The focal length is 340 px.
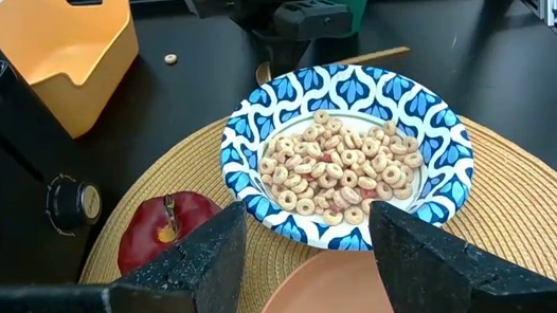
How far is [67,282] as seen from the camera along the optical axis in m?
0.23

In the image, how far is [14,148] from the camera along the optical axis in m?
0.19

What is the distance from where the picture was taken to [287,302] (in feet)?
0.69

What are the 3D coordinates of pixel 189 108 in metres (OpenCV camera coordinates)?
(-0.095, -0.051, 0.363)

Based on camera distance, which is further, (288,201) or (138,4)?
(138,4)

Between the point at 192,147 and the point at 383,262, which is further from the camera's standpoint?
the point at 192,147

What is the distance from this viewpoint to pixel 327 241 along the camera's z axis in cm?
20.1

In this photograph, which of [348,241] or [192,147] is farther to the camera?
[192,147]

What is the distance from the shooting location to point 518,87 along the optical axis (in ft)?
1.14

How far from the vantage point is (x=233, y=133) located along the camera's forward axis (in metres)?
0.27

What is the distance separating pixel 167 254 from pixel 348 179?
0.21m

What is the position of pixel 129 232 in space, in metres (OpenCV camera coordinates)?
(-0.077, 0.039, 0.177)

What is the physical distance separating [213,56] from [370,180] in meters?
0.27

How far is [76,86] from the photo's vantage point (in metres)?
0.31

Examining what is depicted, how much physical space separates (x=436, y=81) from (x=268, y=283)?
10.81 inches

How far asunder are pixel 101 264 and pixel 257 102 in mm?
174

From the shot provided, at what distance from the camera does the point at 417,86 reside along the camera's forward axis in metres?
0.29
